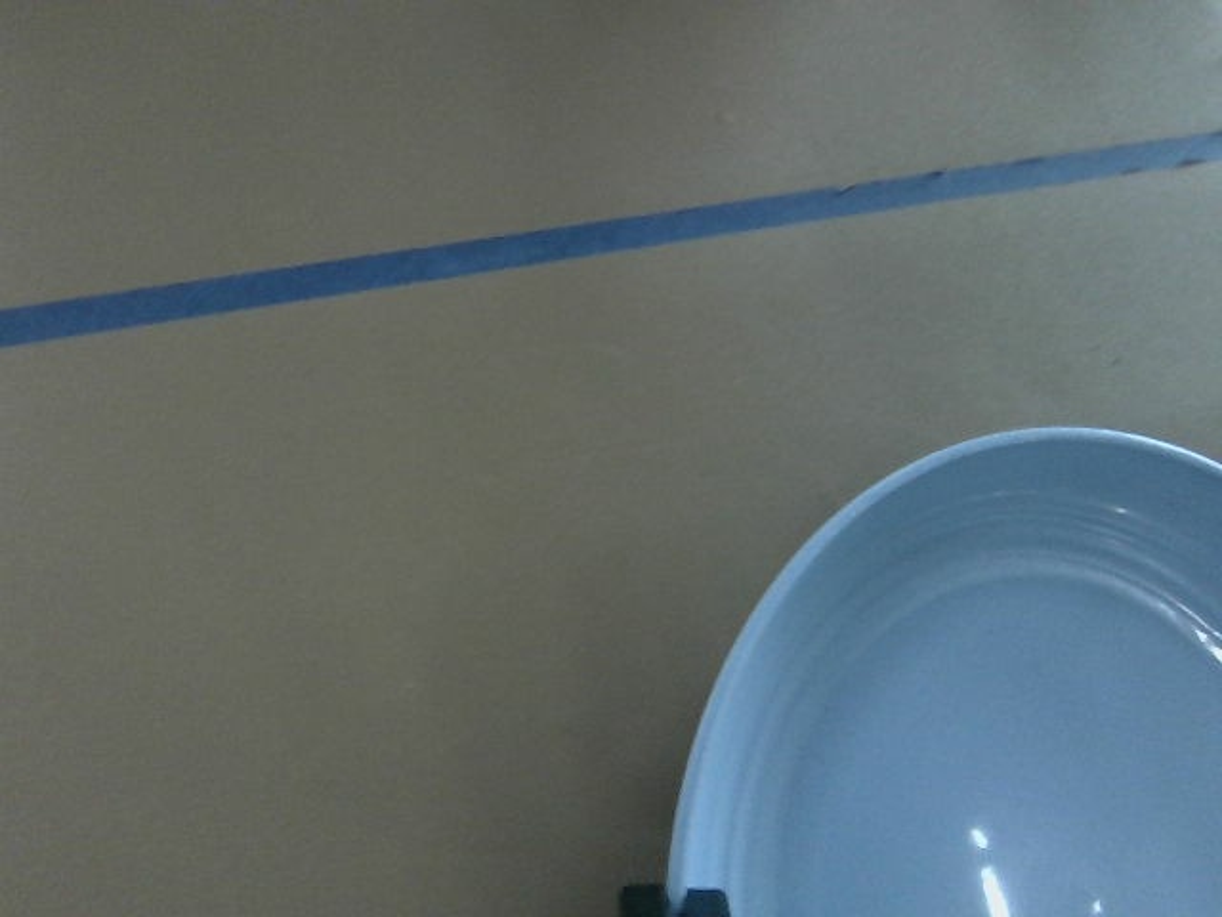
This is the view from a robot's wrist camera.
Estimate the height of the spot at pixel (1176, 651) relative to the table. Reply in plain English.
Its height is 0.8 inches.
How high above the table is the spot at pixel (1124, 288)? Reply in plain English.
It's 0.0 inches up.
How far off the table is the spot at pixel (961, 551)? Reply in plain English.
It's 1.1 inches up.
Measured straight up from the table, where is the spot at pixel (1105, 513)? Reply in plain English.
Its height is 1.3 inches.
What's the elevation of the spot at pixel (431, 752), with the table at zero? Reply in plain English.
It's 0.0 inches up.
